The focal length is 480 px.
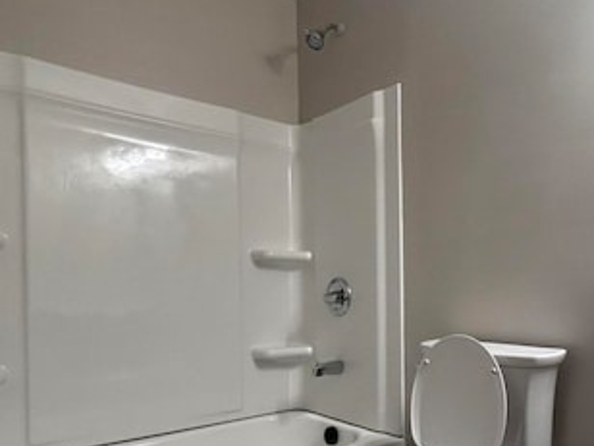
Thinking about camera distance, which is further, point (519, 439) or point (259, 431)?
point (259, 431)

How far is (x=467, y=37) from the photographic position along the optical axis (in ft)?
5.70

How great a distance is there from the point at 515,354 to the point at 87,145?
1.76 metres

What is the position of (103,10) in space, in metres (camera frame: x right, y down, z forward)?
(-0.72, -0.80, 2.26)

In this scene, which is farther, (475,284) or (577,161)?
(475,284)

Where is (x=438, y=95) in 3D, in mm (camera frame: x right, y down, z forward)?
(551, -460, 1826)

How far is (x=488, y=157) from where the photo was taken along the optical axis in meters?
1.60

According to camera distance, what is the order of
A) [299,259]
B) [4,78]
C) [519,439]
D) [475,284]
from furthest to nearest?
1. [299,259]
2. [4,78]
3. [475,284]
4. [519,439]

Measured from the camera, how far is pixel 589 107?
4.36 ft

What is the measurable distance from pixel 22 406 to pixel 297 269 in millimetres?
1239

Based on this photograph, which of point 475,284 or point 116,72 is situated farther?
point 116,72

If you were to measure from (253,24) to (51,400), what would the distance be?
189 cm

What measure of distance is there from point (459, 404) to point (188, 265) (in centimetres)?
133

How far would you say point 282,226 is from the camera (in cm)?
248

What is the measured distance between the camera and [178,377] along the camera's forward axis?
6.90 ft

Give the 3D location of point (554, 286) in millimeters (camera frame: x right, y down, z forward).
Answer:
(800, 197, 1346)

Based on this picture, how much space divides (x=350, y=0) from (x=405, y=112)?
679mm

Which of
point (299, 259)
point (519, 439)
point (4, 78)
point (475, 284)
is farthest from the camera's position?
point (299, 259)

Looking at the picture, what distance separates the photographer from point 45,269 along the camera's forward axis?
6.39 feet

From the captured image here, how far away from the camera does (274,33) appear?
2.64m

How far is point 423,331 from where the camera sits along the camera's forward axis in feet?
5.87

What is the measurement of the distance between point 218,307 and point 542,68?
1.61 m

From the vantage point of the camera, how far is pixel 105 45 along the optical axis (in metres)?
2.24
